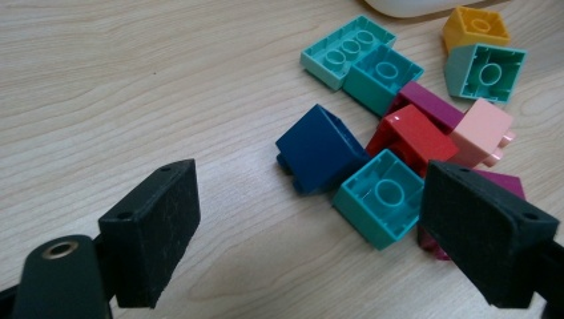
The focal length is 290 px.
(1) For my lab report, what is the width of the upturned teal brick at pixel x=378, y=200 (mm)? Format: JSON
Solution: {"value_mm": 37}
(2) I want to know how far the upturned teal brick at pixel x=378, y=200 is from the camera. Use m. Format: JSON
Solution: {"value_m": 0.125}
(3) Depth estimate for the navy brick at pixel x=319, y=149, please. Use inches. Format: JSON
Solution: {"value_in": 5.2}
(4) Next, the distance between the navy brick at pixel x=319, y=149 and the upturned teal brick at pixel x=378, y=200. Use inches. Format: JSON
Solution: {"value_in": 1.3}
